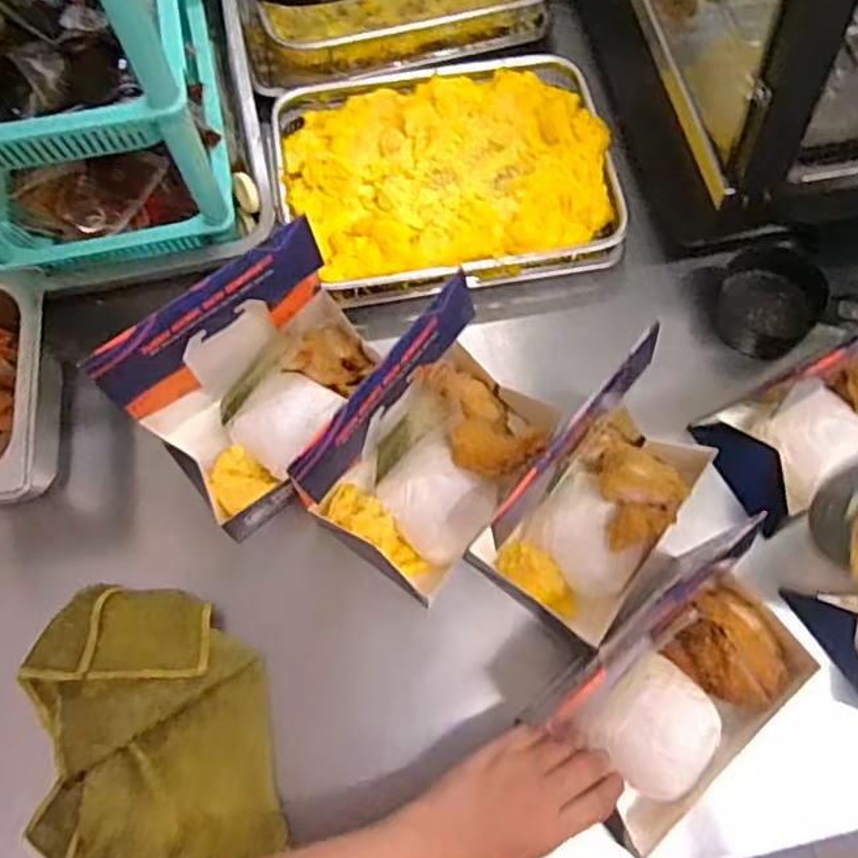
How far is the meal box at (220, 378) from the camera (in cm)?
53.8
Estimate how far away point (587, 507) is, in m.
0.460
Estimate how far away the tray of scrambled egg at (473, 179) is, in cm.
67.3
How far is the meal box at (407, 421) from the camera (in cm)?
52.6
